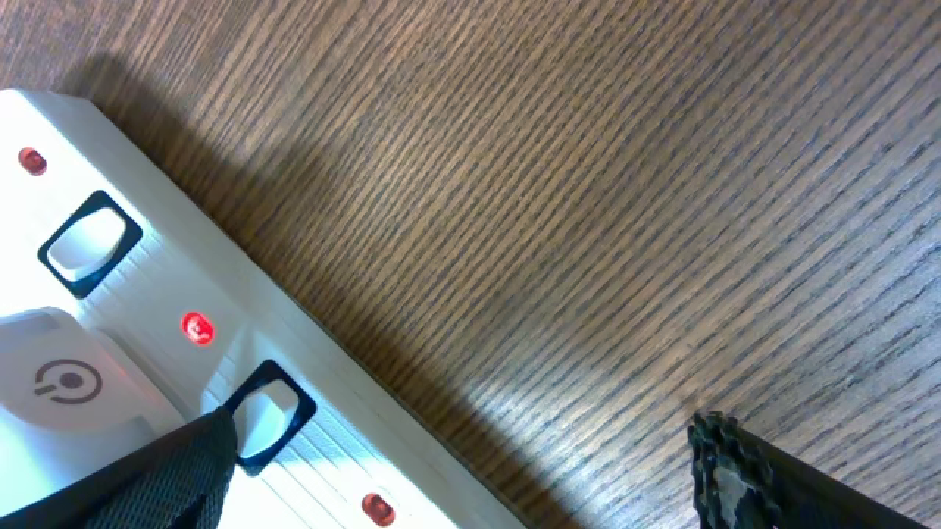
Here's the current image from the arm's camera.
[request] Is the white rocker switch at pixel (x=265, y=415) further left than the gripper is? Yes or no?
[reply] Yes.
